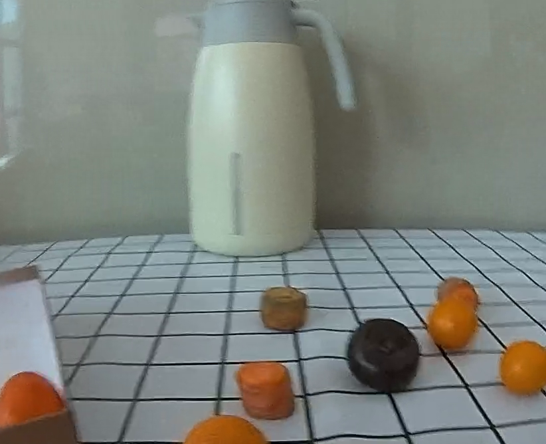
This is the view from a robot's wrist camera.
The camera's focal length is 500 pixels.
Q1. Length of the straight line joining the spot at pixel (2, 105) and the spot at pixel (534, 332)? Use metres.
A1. 0.663

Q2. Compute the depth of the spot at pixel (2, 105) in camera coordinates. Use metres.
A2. 0.591

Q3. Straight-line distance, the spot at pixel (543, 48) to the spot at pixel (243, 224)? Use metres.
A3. 0.478

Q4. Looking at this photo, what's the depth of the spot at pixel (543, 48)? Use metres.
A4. 0.587

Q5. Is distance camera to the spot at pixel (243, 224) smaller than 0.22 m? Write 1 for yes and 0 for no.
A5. 0

